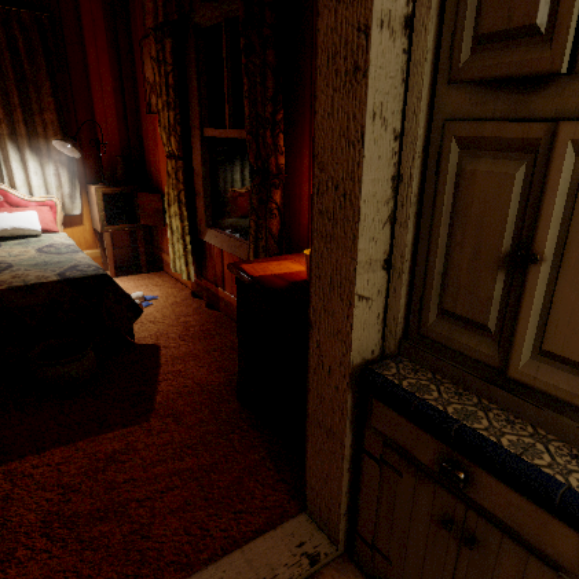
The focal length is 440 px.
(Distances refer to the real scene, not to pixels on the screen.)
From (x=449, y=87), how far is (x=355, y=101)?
0.23 metres

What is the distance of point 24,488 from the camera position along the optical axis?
6.43ft

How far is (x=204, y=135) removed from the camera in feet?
11.6

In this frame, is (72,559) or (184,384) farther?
(184,384)

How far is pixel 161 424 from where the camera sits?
93.4 inches

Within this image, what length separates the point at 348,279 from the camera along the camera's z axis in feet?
4.15

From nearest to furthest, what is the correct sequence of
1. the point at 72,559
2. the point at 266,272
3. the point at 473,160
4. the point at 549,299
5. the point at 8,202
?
the point at 549,299, the point at 473,160, the point at 72,559, the point at 266,272, the point at 8,202

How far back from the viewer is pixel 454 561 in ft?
3.65

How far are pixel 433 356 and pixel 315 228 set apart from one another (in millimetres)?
524

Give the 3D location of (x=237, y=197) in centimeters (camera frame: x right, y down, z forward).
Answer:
(-37, -67, 333)

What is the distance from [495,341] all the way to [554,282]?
0.75ft

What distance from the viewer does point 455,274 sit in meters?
1.14

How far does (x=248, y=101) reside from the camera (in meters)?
2.55

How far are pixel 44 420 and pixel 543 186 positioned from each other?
8.33ft

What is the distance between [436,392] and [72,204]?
442cm

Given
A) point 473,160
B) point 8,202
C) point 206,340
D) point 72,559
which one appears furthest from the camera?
point 8,202

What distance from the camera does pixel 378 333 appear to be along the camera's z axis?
136cm

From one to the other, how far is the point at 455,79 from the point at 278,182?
1543 mm

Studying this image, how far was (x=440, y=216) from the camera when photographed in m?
1.15

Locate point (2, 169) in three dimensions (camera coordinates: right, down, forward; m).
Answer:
(-2.54, -1.06, 4.28)

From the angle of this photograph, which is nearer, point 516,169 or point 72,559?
point 516,169

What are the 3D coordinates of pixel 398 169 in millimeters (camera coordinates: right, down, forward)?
(306, -330, 1207)

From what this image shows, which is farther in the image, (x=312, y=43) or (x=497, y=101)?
(x=312, y=43)
